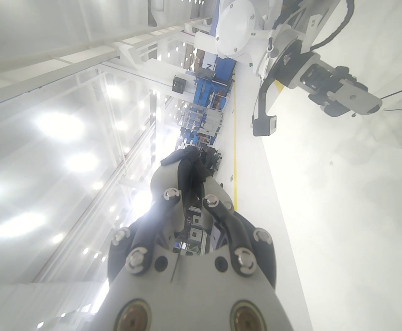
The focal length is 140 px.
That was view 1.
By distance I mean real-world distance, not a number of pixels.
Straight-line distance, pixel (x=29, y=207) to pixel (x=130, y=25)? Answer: 36.2 feet
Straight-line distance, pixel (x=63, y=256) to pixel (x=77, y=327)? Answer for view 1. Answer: 25.0 feet
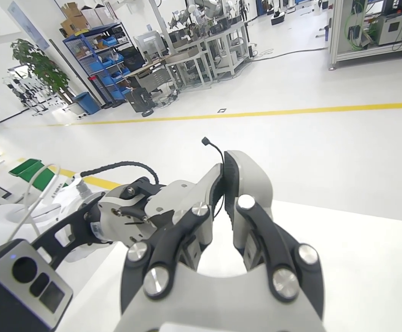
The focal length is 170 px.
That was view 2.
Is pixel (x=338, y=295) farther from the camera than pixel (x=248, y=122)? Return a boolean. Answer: false
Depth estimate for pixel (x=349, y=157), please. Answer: 3.9 feet
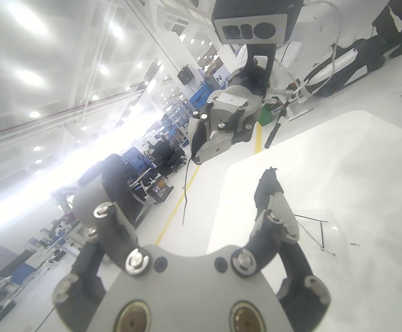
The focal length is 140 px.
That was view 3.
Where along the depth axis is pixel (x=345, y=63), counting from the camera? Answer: 5.6 feet
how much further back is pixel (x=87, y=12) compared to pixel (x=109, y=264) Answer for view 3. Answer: 11.1 feet
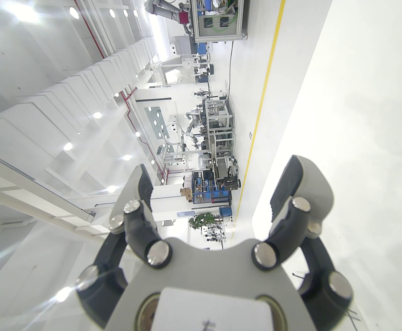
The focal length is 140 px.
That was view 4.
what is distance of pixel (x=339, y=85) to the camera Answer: 0.8 feet
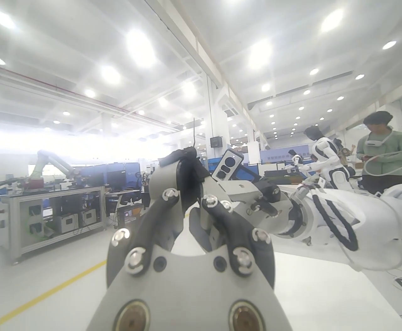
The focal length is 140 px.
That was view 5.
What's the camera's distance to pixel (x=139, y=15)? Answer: 18.1 feet
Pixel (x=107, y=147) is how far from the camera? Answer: 33.5 feet
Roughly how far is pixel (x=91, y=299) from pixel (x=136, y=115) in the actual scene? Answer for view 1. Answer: 53.7 feet
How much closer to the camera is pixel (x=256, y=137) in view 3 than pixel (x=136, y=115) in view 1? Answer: 26.5 feet
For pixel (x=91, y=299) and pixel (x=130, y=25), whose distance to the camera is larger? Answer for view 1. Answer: pixel (x=91, y=299)
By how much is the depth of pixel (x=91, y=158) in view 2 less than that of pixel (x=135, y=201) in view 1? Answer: 29.3 feet
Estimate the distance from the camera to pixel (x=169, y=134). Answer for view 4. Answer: 37.5 feet
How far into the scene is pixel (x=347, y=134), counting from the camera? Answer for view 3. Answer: 1.6 feet
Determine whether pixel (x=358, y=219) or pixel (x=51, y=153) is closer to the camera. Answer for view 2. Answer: pixel (x=358, y=219)
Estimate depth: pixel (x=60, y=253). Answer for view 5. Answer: 7.1 feet
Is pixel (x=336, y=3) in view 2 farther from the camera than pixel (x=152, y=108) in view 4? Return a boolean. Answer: false
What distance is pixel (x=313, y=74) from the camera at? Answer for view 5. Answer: 28.5 feet
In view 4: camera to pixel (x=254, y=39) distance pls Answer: 7.1 feet
